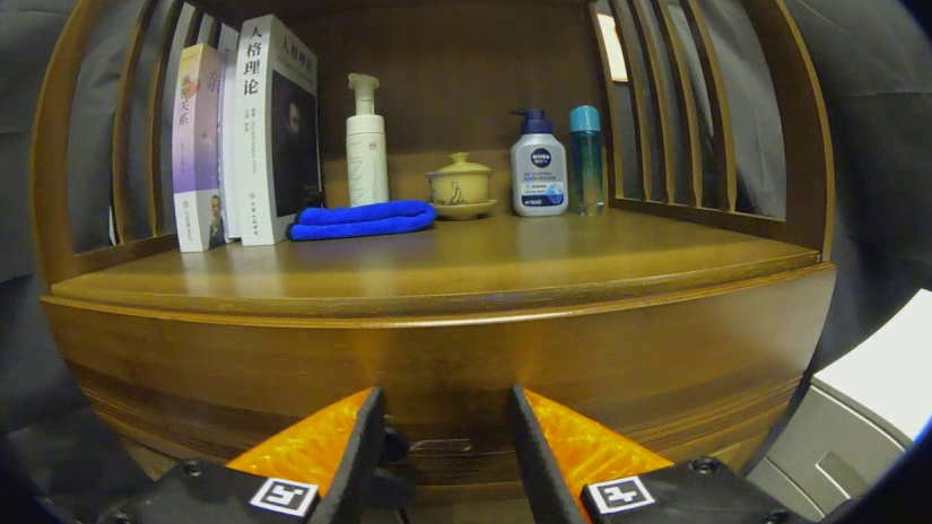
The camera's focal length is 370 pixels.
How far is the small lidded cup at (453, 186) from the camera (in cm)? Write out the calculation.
True size ~ 6.7 cm
Edges: (429, 189), (491, 183)
Apparent size = sqrt((491 - 429)**2 + (189 - 183)**2) = 62 px
Depth = focal length * true size / apparent size = 370 * 6.7 / 62 = 40.0 cm
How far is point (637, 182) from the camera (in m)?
0.404
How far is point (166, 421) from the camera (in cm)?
14.9
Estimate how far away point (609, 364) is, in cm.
14.0
